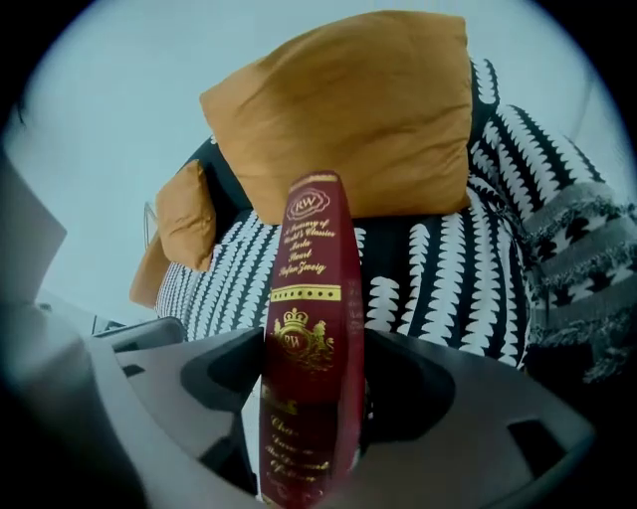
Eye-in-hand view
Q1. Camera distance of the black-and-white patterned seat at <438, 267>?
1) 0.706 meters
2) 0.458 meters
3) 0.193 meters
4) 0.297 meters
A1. 3

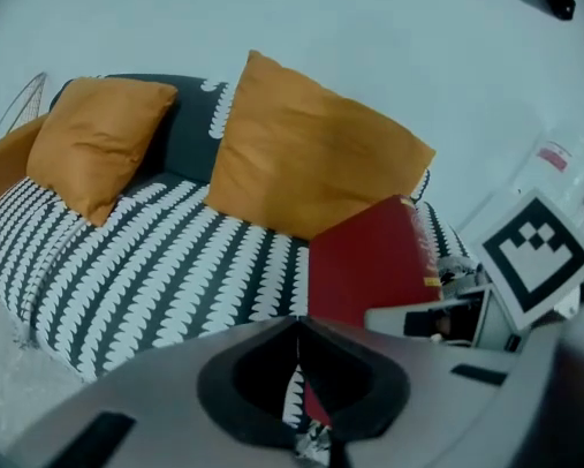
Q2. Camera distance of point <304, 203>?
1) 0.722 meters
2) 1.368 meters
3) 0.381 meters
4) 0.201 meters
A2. 3

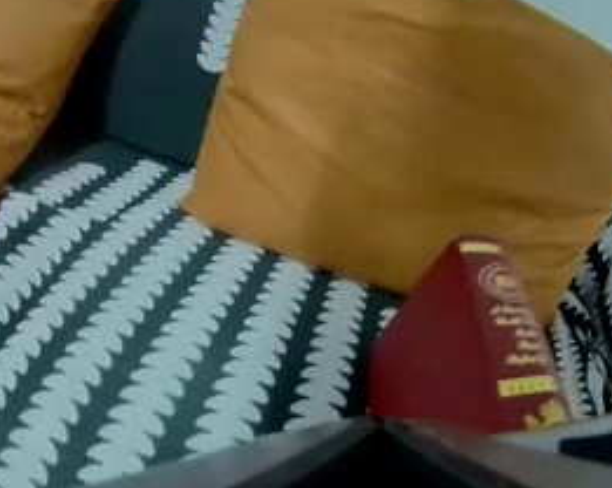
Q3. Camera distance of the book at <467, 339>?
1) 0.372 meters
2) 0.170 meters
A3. 2

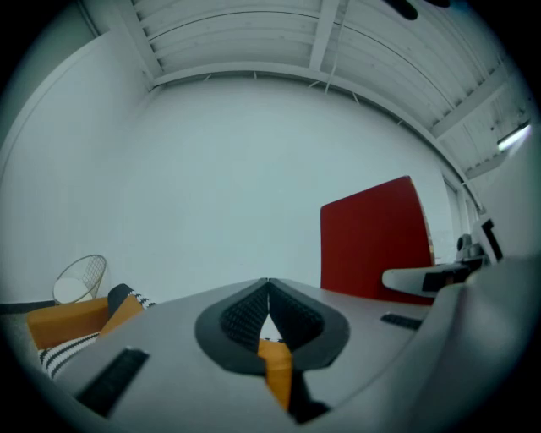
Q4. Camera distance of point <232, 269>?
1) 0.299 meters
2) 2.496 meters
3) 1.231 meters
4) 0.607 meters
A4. 4

